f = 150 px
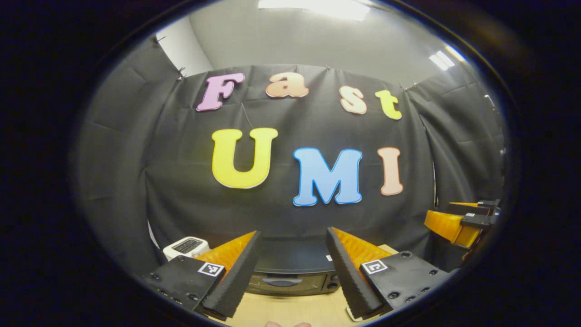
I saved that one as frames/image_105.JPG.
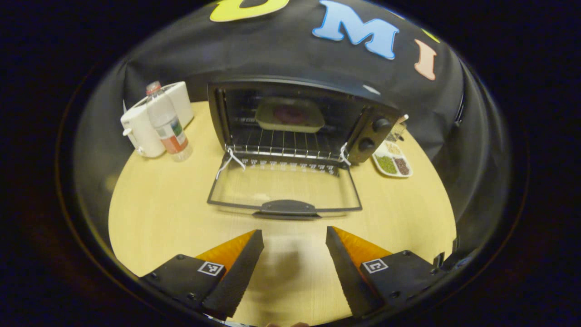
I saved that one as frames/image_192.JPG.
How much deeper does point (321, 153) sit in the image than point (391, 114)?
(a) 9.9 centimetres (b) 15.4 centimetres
a
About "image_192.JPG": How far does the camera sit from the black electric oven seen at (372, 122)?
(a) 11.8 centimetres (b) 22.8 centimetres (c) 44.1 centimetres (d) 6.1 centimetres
b
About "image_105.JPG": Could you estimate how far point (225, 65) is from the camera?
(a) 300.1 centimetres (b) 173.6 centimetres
b
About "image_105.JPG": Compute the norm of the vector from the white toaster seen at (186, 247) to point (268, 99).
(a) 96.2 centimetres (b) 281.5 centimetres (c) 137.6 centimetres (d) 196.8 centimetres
a
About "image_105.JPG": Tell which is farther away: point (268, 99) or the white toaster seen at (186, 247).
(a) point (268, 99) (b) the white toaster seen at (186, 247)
a
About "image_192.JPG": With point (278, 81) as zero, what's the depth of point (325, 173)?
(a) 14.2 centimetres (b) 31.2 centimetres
a
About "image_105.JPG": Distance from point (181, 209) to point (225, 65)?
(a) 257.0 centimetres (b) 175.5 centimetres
a
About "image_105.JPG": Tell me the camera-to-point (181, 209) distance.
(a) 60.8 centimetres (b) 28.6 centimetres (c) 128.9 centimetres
a
